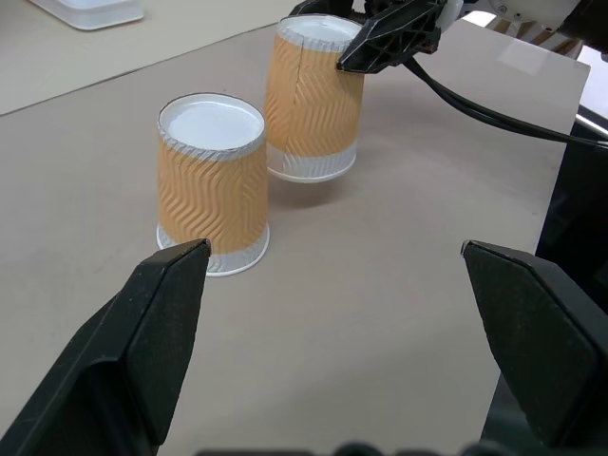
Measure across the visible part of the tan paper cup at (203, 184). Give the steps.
Actual size ≈ 5.5 cm
Edges: (159, 184), (266, 184)
Size in pixels = 266 - 159 = 107 px
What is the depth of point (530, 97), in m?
0.473
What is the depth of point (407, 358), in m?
0.205
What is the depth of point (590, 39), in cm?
26.2
